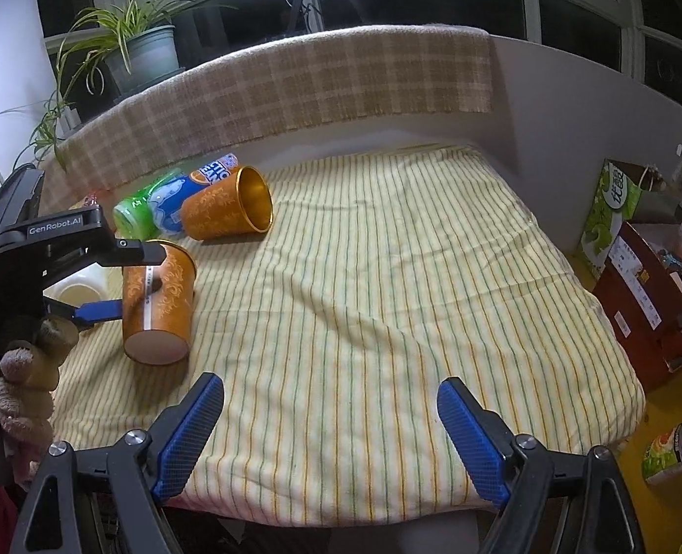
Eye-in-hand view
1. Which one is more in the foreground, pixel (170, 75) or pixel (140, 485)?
Pixel (140, 485) is nearer.
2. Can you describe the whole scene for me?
A surface covered with a striped cloth has cups and bottles gathered on its left side, while the rest is mostly clear. Behind it are a checked cloth, dark windows and a potted plant, and some boxes stand off to the right. Black gripper parts with blue pads show at the bottom, and another gripper reaches in from the left.
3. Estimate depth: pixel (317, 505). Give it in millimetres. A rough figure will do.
It's about 129 mm away.
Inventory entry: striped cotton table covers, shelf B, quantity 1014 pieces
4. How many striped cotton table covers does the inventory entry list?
The entry lists 1014 pieces.
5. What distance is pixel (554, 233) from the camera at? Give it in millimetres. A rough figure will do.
Looks like 532 mm.
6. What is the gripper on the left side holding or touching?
An orange patterned cup
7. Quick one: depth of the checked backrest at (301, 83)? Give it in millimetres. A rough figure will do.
That's 336 mm.
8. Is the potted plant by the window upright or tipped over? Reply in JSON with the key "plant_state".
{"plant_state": "upright"}
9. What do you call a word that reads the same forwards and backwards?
A word that reads the same in both directions is called a palindrome.
